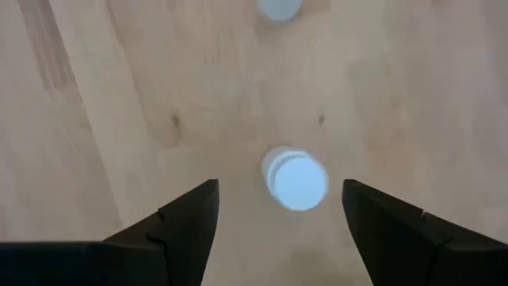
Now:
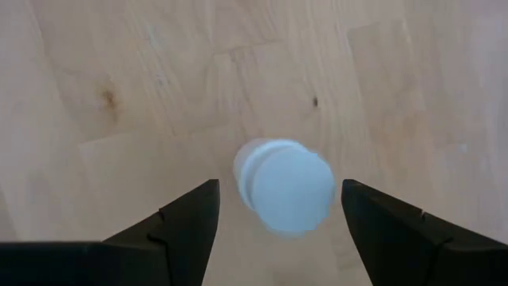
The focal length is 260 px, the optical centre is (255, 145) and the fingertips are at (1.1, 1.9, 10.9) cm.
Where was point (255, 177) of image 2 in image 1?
[276, 177]
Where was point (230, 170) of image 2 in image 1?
[259, 171]
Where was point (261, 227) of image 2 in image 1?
[282, 214]
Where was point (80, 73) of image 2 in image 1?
[157, 105]
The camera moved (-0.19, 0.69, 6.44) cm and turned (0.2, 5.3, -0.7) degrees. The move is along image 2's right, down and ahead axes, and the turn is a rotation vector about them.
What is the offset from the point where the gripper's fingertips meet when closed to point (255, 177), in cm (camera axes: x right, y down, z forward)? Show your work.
In image 1: (276, 177)
Lens distortion: small
With the camera's turn undone = (276, 177) rotated by (-0.2, -5.3, 0.7) degrees = (252, 178)
Disparity in x = 252 - 255 = -3 px, too small to triangulate
Depth ≈ 9.9 cm
Right of the camera = (x - centre x) · depth / focal length = (255 - 255) · 9.9 / 260 = 0.0 cm
Down from the camera = (y - centre y) · depth / focal length = (177 - 145) · 9.9 / 260 = 1.2 cm
From the fingertips = (right, down, depth) - fingertips = (0.0, 1.2, 9.9) - (1.1, 1.9, 10.9) = (-1.1, -0.7, -1.0) cm
Would the fingertips close on that exact spot? yes
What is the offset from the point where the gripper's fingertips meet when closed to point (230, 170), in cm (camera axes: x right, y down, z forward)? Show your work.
In image 1: (259, 171)
Lens distortion: small
With the camera's turn undone = (259, 171) rotated by (-0.2, -5.3, 0.7) degrees = (235, 172)
Disparity in x = 235 - 230 = 5 px, too small to triangulate
Depth ≈ 16.6 cm
Right of the camera = (x - centre x) · depth / focal length = (230 - 255) · 16.6 / 260 = -1.6 cm
Down from the camera = (y - centre y) · depth / focal length = (170 - 145) · 16.6 / 260 = 1.6 cm
From the fingertips = (right, down, depth) - fingertips = (-1.6, 1.6, 16.6) - (1.1, 1.9, 10.9) = (-2.7, -0.3, 5.7) cm
Would the fingertips close on that exact spot? no
